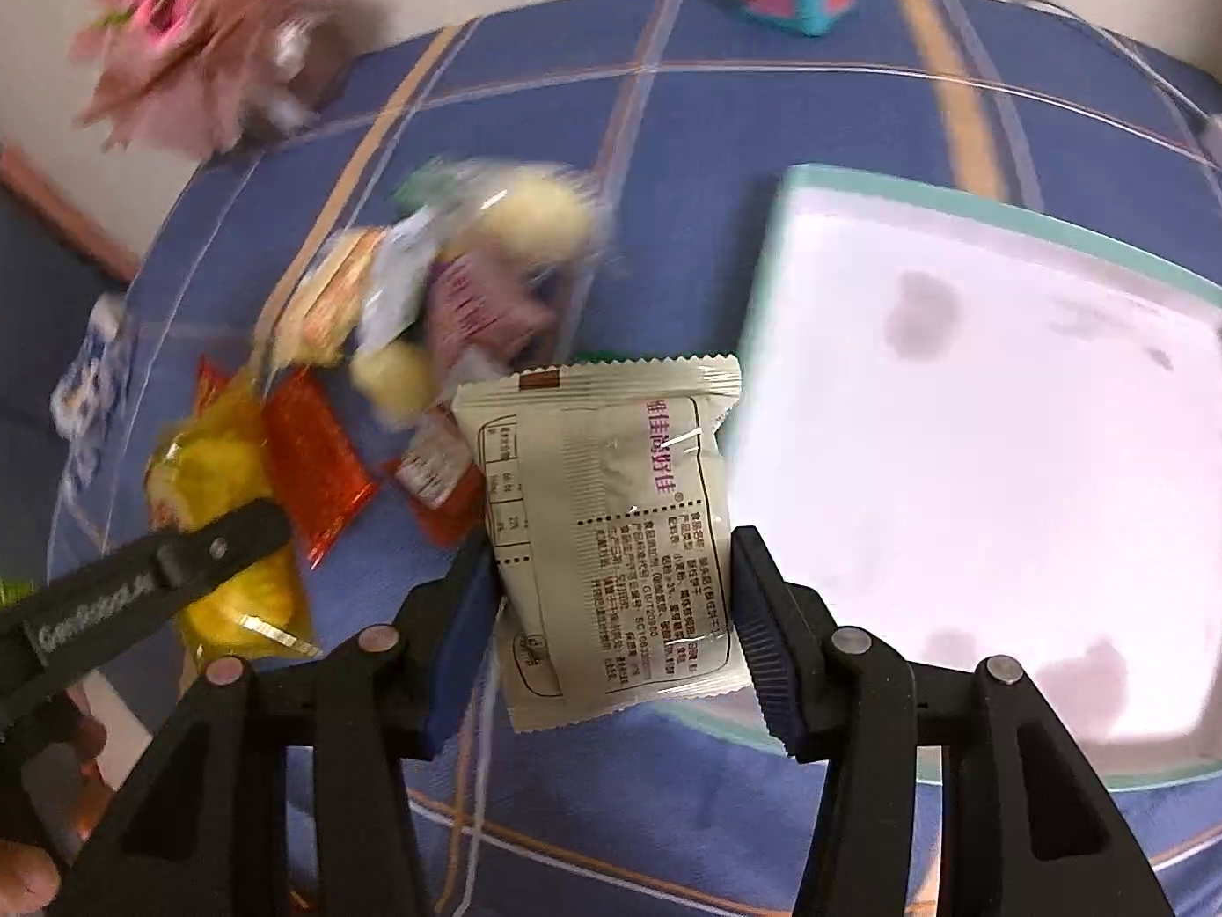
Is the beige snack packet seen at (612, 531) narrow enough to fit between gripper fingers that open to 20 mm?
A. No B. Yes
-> A
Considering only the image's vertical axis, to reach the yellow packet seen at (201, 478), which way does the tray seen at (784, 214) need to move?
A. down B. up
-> A
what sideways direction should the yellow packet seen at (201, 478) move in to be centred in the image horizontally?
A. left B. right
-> B
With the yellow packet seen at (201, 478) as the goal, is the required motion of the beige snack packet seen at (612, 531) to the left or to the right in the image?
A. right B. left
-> B
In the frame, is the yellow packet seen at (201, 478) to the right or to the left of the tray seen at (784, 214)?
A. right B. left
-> B
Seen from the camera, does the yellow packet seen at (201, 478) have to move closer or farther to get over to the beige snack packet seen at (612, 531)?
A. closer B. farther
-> A
